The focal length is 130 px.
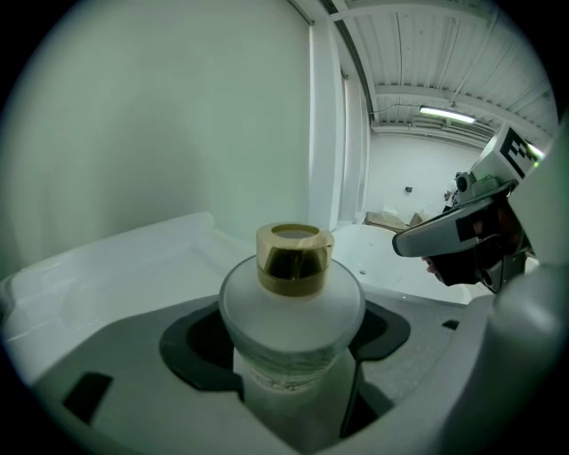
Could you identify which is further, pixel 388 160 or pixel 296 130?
pixel 388 160

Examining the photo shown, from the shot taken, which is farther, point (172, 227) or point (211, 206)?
point (211, 206)

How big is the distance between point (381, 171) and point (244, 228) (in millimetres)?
3950

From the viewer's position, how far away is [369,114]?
2361 mm

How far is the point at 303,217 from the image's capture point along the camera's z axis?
39.57 inches

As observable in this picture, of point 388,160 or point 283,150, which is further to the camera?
point 388,160

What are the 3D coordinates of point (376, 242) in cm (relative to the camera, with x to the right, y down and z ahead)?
(69.4, 11.6, 90.7)

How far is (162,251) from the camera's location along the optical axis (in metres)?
0.18

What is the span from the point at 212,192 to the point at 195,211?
8.3cm

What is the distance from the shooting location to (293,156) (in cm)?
74.6

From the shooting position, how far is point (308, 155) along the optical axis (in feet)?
2.97

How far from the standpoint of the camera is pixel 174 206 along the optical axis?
1.030 feet

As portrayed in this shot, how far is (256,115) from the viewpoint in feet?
1.52

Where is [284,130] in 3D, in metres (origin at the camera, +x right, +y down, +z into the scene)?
(-0.007, -0.516, 0.622)

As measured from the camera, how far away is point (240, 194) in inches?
19.61

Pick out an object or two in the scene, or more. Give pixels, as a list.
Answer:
- bottle [292,311]

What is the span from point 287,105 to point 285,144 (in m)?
0.24

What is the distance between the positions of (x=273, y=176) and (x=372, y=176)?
363.4cm
